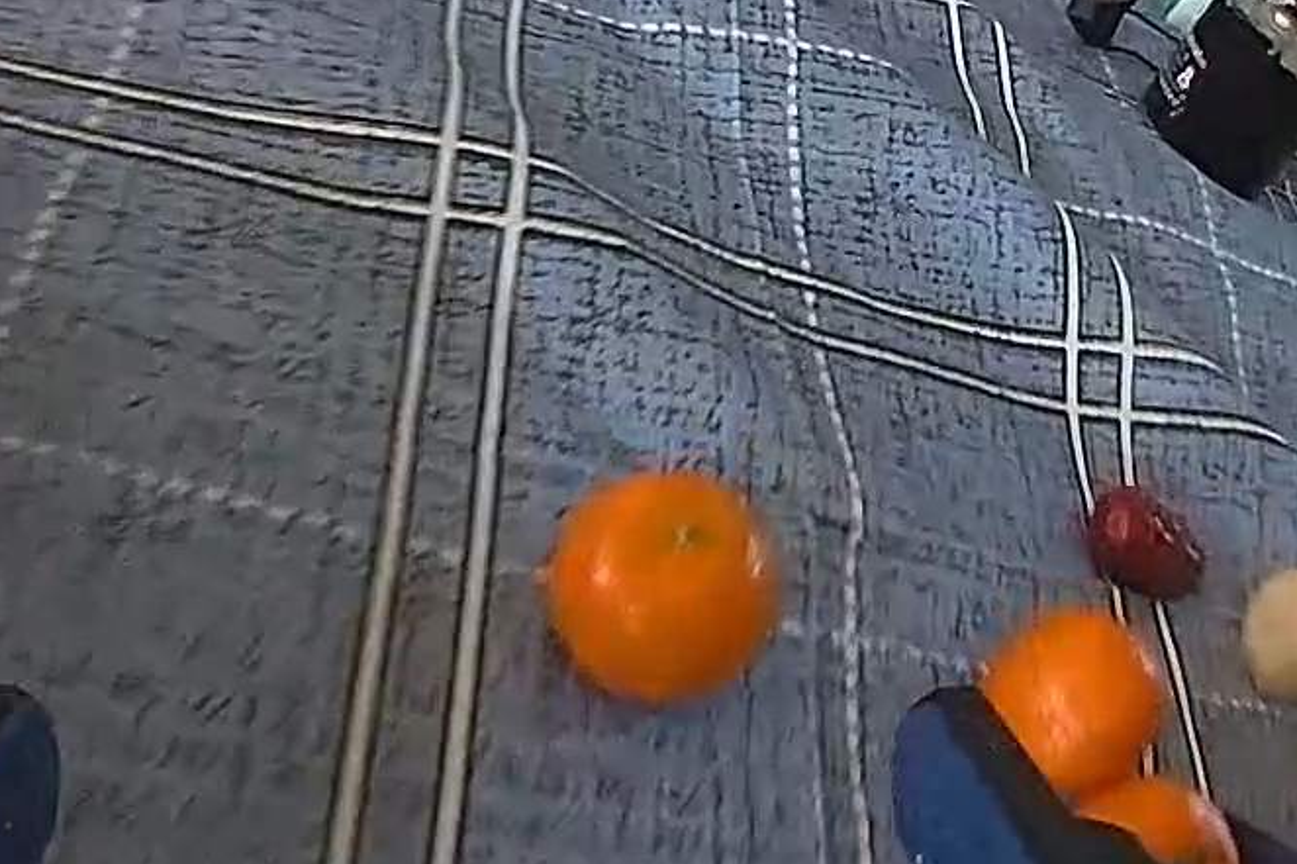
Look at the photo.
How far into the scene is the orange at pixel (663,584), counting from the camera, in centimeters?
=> 16.9cm
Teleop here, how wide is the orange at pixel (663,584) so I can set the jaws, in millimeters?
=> 34mm
